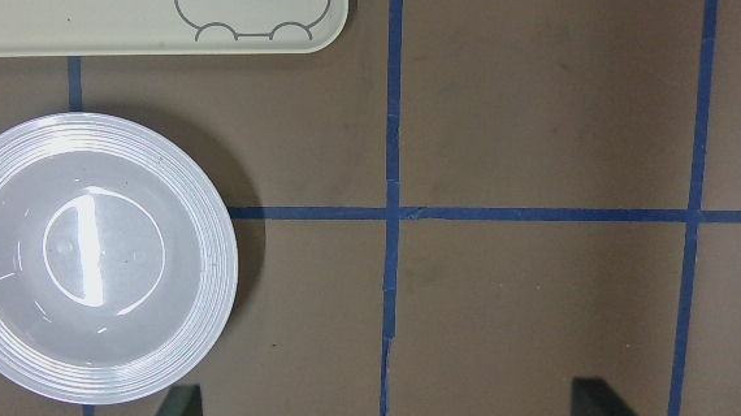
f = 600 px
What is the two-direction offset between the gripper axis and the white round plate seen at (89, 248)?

Left 20.7 cm, down 3.3 cm

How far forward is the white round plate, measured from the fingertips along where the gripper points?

30.9 cm

